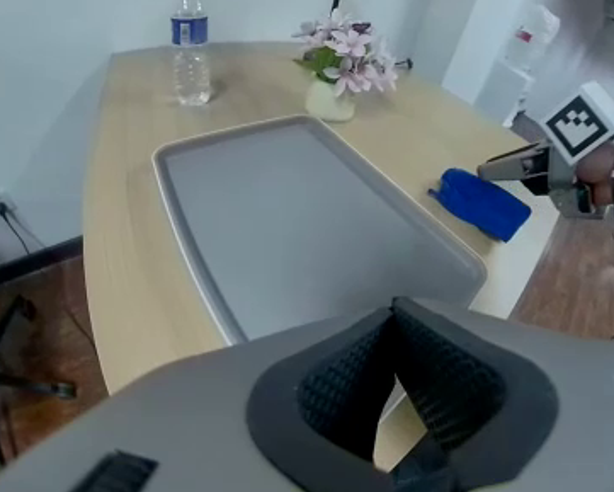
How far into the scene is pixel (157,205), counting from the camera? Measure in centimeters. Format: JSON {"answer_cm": 31.5}
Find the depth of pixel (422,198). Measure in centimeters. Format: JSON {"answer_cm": 36.2}
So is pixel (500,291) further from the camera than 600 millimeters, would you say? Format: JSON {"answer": false}
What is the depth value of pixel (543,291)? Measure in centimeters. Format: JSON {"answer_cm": 115.9}
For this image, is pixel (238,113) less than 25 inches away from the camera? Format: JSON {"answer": true}
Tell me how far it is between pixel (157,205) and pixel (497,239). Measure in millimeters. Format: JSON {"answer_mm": 470}
